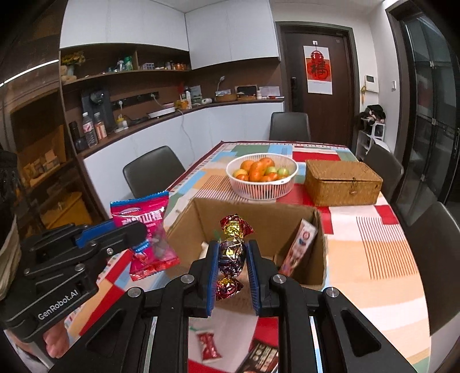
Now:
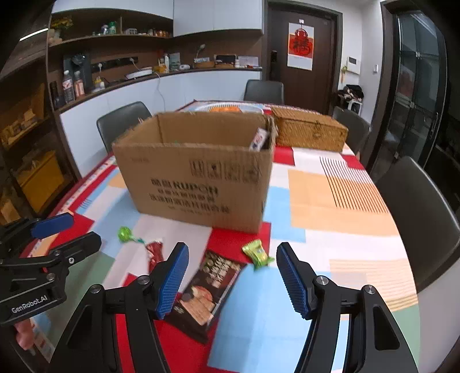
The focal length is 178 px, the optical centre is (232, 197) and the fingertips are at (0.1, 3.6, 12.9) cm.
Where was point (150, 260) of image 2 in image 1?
[204, 351]
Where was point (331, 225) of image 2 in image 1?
[364, 302]
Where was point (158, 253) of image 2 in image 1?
[211, 342]
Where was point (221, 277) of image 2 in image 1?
[268, 363]
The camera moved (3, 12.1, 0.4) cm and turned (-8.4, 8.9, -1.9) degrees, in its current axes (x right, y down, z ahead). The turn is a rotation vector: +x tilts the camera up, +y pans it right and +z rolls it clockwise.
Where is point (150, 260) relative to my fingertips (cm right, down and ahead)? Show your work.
Match in image 1: (204, 351)
Lens distortion: too large to triangulate
Depth: about 22.0 cm
Right of the camera: about -11.6 cm
Down from the camera: about 8.9 cm
Offset = (right, down, depth) - fingertips = (-11.6, 8.9, 22.0) - (0.1, 3.6, 12.9) = (-11.7, 5.3, 9.1) cm
Is that point where the fingertips would close? no
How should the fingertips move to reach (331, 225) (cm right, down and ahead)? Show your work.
Match in image 1: (364, 302)
Lens distortion: too large to triangulate
Depth: about 28.5 cm
Right of the camera: about 17.9 cm
Down from the camera: about 5.1 cm
Offset = (right, down, depth) - fingertips = (17.9, 5.1, 28.5) - (0.1, 3.6, 12.9) = (17.8, 1.5, 15.6) cm
Is that point where the fingertips would close? no
